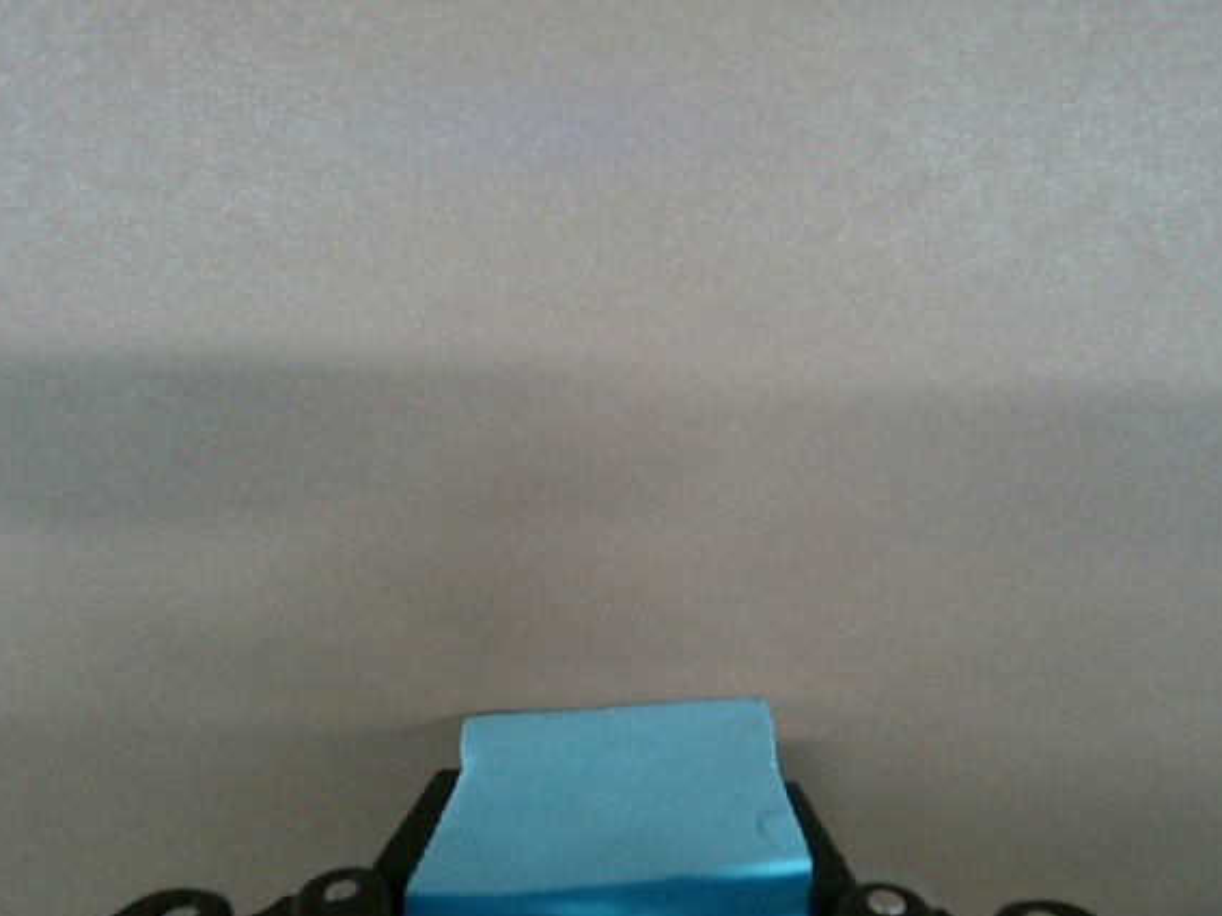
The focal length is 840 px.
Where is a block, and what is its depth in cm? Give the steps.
Location: (611, 884)
Endpoints: (419, 867), (811, 867)
Apparent size = 811 - 419 = 392 px
True size ~ 5.7 cm
Depth = focal length * true size / apparent size = 840 * 5.7 / 392 = 12.2 cm
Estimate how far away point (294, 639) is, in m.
0.163
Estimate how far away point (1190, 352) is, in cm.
15.1
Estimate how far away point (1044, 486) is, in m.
0.158
